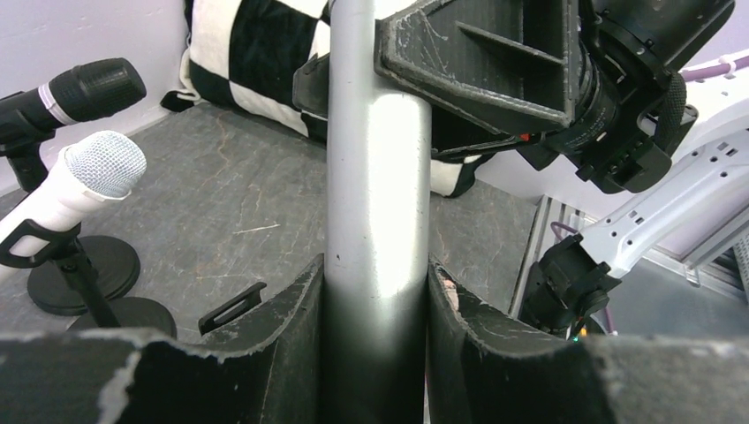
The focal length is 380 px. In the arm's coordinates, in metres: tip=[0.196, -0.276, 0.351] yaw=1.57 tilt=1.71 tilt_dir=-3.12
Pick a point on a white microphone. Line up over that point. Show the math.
White microphone: at (97, 171)
Where the gripper would land: (375, 260)
Gap right in the picture ≈ -0.182 m
Gap up in the picture ≈ 0.114 m
Picture right, in the arm's axes = (cos(yaw), sin(yaw)) = (cos(1.57), sin(1.57)) = (0.001, 1.000)
Picture up, in the arm's axes = (-sin(yaw), cos(yaw)) = (-1.000, 0.001)
Move = gap right * picture right + gap up * picture up = -0.182 * (0.001, 1.000) + 0.114 * (-1.000, 0.001) = (-0.114, -0.182) m
Goal = tip + move = (0.196, -0.276) + (-0.114, -0.182) = (0.082, -0.458) m
Distance to move = sqrt((-0.114)^2 + (-0.182)^2) = 0.215 m
Lined up to begin with (within 0.02 m)? 0.215 >= 0.02, so no
